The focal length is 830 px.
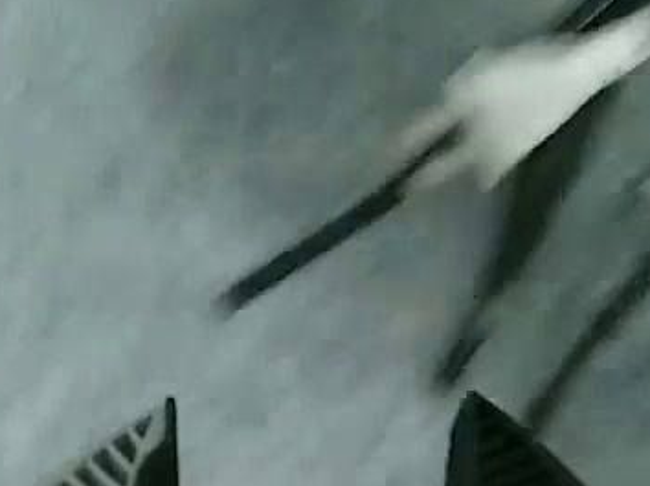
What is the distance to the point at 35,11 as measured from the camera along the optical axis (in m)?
0.198

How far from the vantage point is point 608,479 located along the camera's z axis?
0.627 ft

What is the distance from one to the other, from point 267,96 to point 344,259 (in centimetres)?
4.2

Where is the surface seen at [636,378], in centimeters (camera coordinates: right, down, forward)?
(6.9, 3.0, 18.8)

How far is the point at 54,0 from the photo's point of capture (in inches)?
7.78

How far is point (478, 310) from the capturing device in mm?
190

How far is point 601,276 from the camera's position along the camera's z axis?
0.608 feet

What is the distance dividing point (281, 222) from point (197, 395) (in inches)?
1.92

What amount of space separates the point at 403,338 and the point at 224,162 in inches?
2.32

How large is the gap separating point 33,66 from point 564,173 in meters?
0.126

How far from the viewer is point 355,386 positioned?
0.645 ft

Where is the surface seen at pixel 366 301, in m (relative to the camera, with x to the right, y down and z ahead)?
(0.010, 0.014, 0.194)

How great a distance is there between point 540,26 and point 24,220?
5.10 inches

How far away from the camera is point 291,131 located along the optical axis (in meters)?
0.193

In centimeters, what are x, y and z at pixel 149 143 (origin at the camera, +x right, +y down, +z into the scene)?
(-4.2, -2.4, 19.8)

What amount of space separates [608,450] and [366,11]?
112mm

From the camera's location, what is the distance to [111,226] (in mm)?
203

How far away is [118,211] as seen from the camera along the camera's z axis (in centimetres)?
20.2
